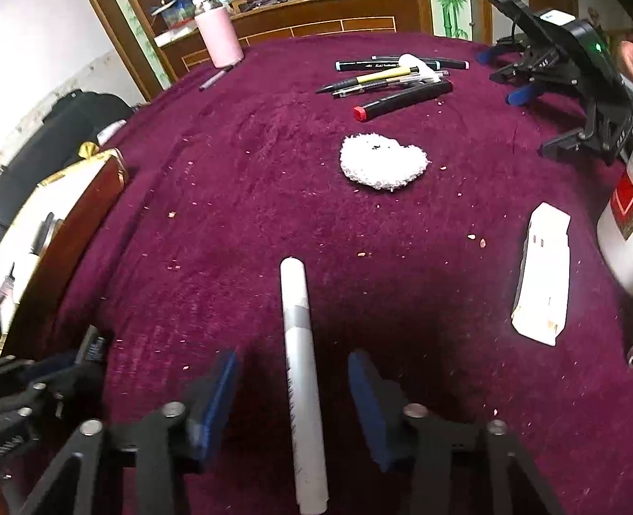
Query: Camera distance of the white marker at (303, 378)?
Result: 0.115 meters
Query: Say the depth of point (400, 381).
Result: 0.117 meters
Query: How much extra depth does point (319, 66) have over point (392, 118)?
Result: 0.127 meters
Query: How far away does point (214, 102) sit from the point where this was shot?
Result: 0.355 meters
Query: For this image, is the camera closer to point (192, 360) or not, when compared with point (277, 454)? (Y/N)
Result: N
